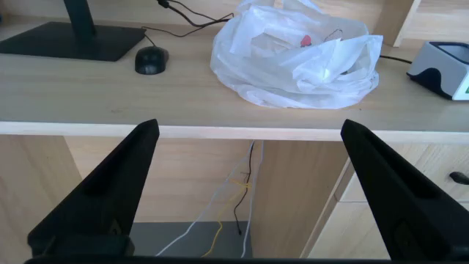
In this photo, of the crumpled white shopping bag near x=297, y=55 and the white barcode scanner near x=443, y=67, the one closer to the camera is the crumpled white shopping bag.
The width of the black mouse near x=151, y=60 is 2.1 in.
